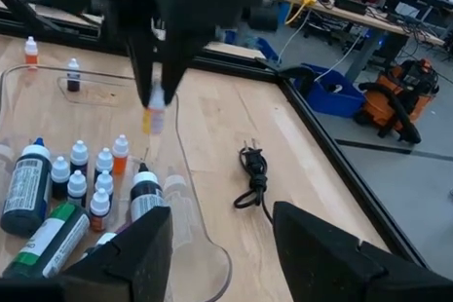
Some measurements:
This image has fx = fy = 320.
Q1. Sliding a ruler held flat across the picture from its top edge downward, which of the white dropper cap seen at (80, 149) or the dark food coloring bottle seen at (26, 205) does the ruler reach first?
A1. The white dropper cap

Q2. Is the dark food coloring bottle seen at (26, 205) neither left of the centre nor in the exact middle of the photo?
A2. No

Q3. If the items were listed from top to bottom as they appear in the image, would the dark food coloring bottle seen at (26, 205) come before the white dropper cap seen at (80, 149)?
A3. No

